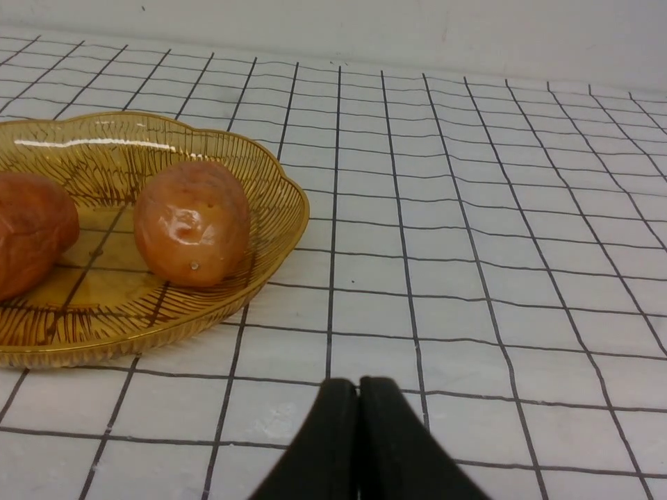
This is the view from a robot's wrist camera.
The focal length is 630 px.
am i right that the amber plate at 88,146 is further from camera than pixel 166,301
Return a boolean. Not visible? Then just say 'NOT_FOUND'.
true
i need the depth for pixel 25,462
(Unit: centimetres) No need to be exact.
26
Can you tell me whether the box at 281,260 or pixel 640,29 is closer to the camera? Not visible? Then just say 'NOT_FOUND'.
NOT_FOUND
